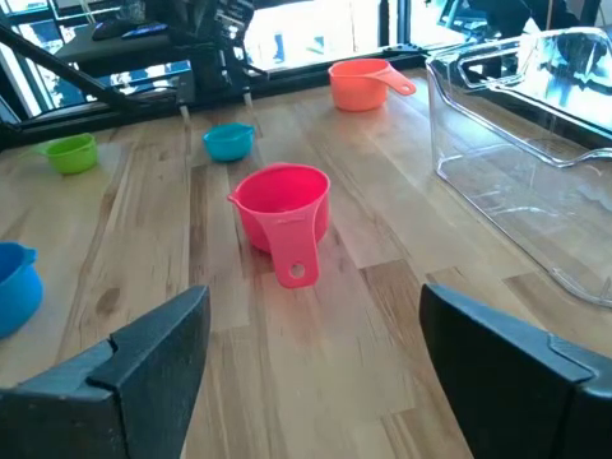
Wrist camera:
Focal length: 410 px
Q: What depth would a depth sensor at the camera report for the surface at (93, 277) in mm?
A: 348 mm.
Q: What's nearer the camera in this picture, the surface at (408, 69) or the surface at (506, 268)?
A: The surface at (506, 268).
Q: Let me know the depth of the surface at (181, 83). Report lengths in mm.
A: 723 mm.
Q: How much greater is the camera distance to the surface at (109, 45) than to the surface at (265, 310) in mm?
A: 692 mm.
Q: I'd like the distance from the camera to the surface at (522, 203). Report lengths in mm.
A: 369 mm.
